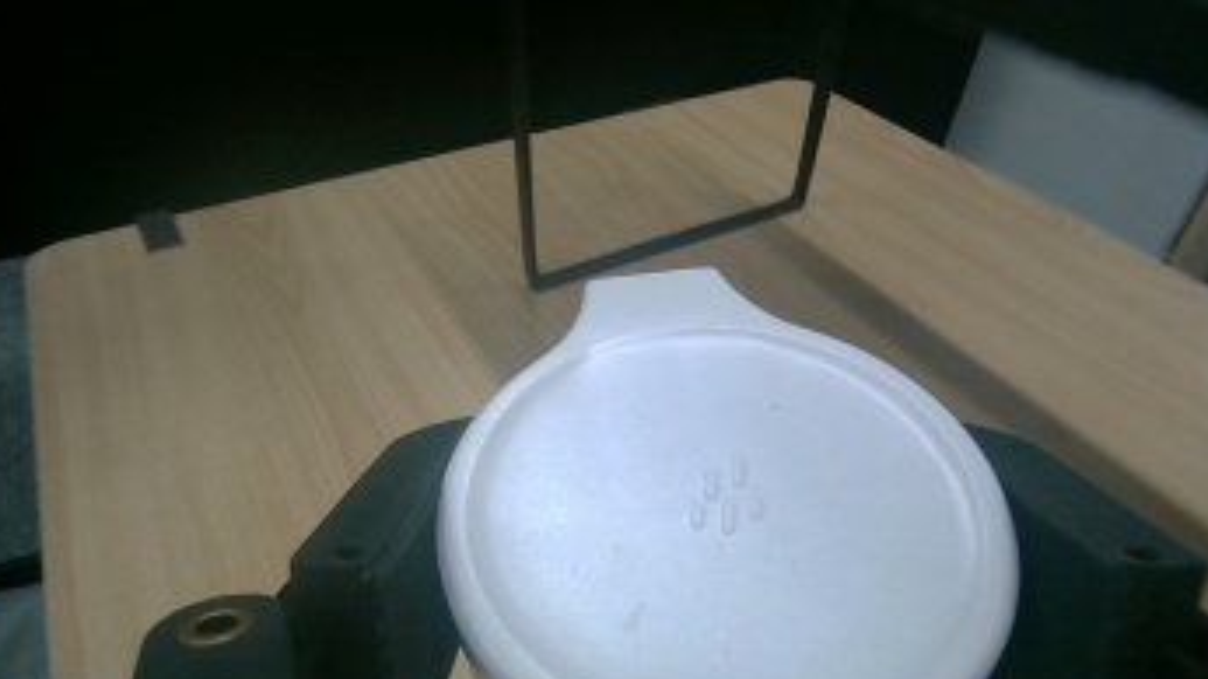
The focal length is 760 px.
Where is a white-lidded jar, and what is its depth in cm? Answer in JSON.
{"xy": [726, 533], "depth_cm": 8.3}
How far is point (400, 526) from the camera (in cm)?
7.8
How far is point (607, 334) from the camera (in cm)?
11.2
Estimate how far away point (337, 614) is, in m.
0.072
